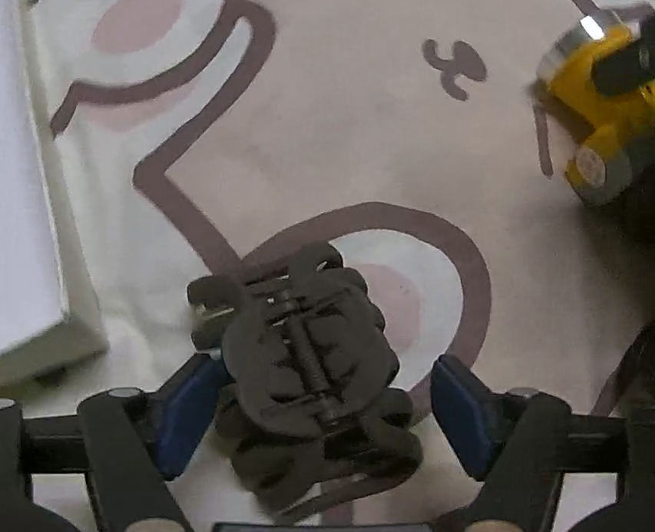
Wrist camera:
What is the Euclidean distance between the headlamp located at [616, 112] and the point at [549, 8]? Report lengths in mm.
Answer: 88 mm.
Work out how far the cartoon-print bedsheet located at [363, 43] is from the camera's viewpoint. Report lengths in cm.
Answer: 24.9 cm.
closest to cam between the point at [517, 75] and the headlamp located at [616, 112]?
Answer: The headlamp located at [616, 112].
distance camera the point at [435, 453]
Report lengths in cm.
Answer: 19.4 cm.
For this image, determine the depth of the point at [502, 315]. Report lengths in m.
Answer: 0.215 m.
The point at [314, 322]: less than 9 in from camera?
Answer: Yep.
